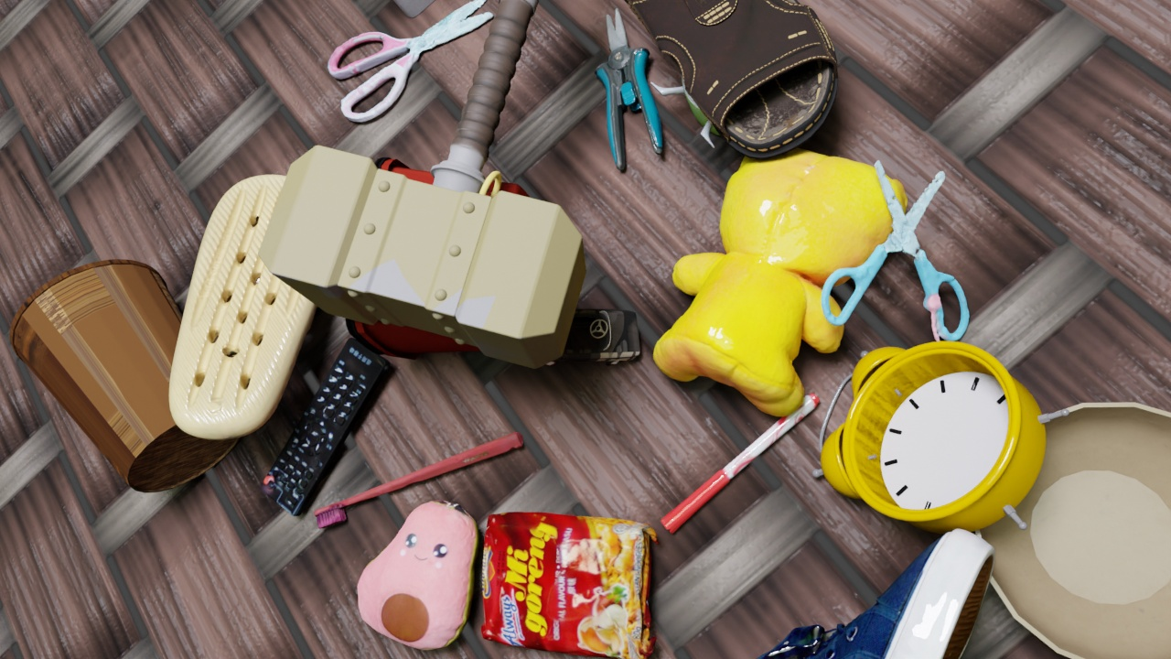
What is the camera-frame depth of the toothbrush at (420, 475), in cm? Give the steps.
Opposite edges: (316, 521), (523, 438)
Physical size across the line of sight: about 17.8 cm
Size in the image = sqrt((523 - 316)^2 + (521 - 438)^2) = 223 px
Focal length: about 840 px
Depth = focal length * physical size / size in the image = 840 * 17.8 / 223 = 67.0 cm
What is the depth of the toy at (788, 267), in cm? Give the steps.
Opposite edges: (867, 163), (754, 405)
Physical size across the line of sight: about 18.7 cm
Size in the image = sqrt((867 - 754)^2 + (405 - 163)^2) = 267 px
Depth = focal length * physical size / size in the image = 840 * 18.7 / 267 = 58.8 cm
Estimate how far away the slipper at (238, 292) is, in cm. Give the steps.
Opposite edges: (283, 175), (216, 440)
Physical size across the line of sight: about 23.5 cm
Size in the image = sqrt((283 - 216)^2 + (440 - 175)^2) = 273 px
Depth = focal length * physical size / size in the image = 840 * 23.5 / 273 = 72.3 cm
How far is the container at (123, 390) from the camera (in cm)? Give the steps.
Opposite edges: (58, 276), (217, 464)
Physical size across the line of sight: about 21.2 cm
Size in the image = sqrt((217 - 58)^2 + (464 - 276)^2) = 246 px
Depth = focal length * physical size / size in the image = 840 * 21.2 / 246 = 72.4 cm
